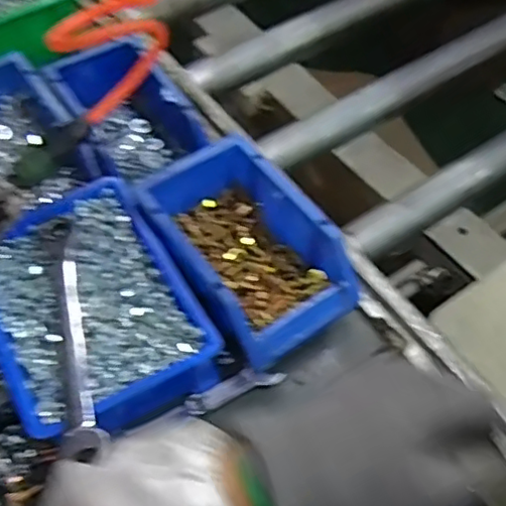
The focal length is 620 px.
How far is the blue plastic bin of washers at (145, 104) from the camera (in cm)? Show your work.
Opposite edges: (92, 49), (165, 166)
Physical size ≈ 13.3 cm
Apparent size = √((165 - 92)² + (166 - 49)²) = 138 px
Depth = focal length · physical size / apparent size = 620 · 13.3 / 138 = 59.8 cm
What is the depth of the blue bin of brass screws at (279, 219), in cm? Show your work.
Opposite edges: (195, 152), (317, 333)
Physical size ≈ 18.7 cm
Apparent size = √((317 - 195)² + (333 - 152)²) = 218 px
Depth = focal length · physical size / apparent size = 620 · 18.7 / 218 = 53.2 cm
